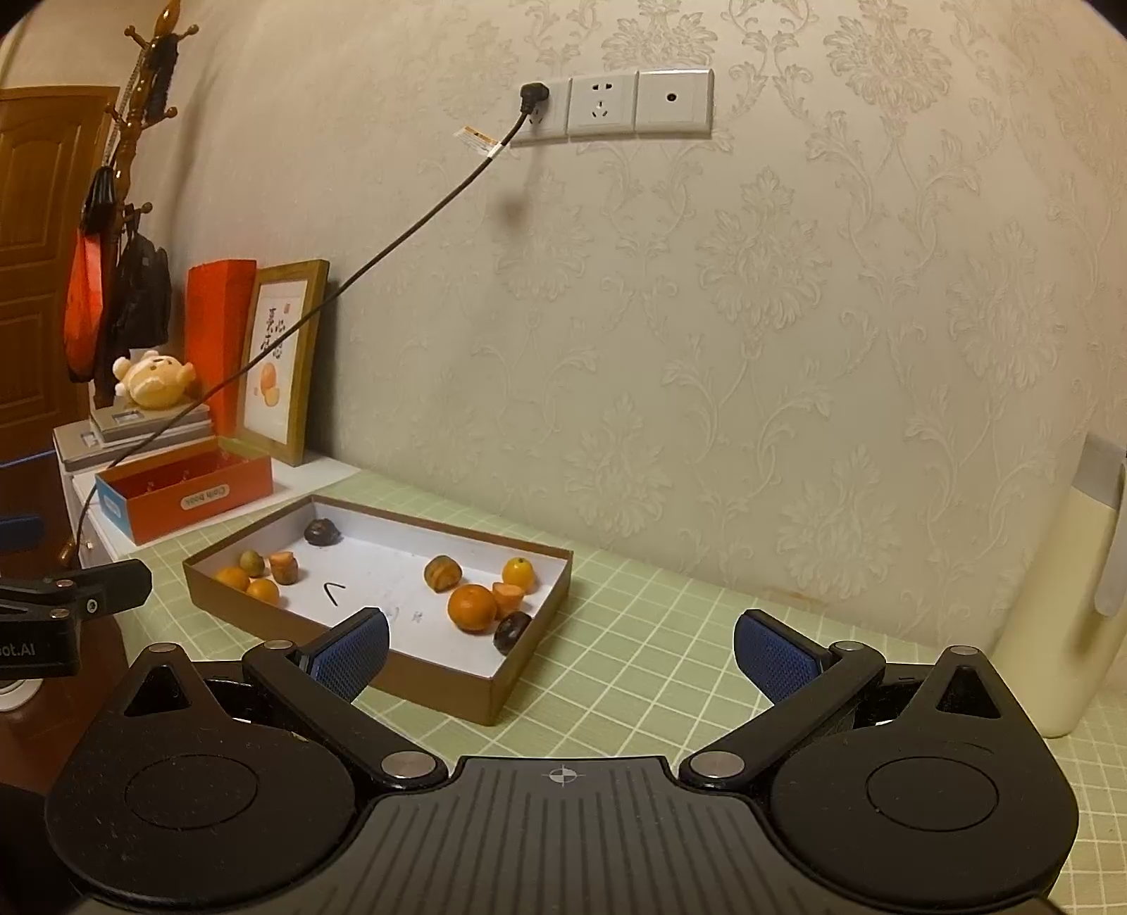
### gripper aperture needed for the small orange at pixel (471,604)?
4.3cm

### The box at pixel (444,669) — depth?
33.1cm

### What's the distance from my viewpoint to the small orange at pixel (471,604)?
43.3cm

